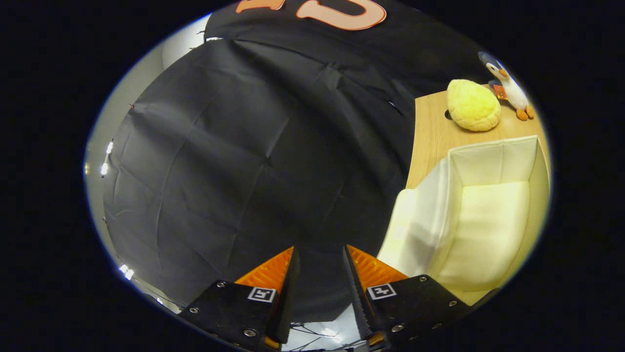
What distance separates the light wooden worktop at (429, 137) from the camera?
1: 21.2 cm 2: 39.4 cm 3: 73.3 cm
2
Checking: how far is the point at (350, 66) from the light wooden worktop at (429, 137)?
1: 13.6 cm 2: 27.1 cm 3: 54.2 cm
3
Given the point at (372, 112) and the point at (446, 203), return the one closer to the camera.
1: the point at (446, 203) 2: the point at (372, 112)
1
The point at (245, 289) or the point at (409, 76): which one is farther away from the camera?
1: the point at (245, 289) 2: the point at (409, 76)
2
